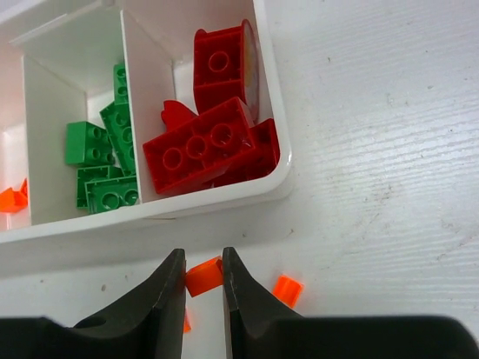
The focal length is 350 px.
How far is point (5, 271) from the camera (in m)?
0.33
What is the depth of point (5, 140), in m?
0.34
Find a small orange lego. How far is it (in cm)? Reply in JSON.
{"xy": [204, 277], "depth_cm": 13.5}
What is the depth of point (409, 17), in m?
0.21
